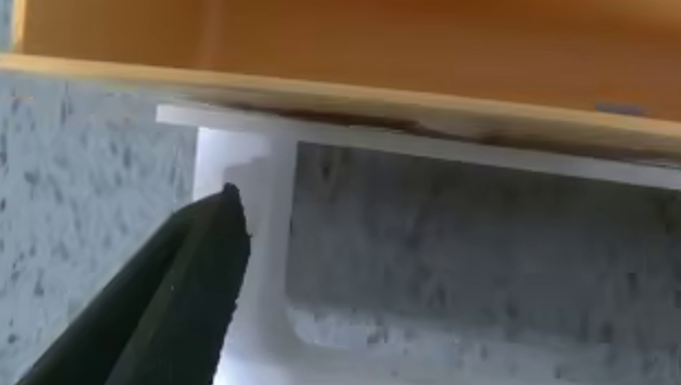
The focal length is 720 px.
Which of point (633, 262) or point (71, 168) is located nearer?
point (633, 262)

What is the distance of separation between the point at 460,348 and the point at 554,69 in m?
0.069

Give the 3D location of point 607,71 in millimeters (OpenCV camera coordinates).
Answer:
(58, -27, 151)

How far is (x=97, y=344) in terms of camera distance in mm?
92

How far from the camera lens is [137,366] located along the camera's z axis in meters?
0.087

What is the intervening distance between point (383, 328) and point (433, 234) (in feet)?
0.086

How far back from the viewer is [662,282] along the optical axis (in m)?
0.157

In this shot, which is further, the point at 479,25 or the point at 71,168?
the point at 71,168

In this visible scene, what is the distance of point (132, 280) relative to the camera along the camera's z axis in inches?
4.01

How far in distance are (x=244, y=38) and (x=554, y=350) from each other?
103 mm

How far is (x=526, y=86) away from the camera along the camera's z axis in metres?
0.154

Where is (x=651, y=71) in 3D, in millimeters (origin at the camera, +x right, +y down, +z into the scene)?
(67, -26, 149)

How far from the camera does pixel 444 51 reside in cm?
16.0

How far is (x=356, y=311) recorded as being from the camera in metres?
0.174

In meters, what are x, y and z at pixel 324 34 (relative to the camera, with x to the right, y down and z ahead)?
(-0.003, -0.036, 0.168)

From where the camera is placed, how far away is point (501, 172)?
0.166 m

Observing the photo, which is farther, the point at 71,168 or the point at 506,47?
the point at 71,168

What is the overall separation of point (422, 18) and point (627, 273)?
75 millimetres

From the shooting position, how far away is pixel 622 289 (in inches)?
6.26

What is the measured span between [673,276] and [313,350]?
8.8 centimetres

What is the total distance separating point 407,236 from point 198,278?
0.073 meters
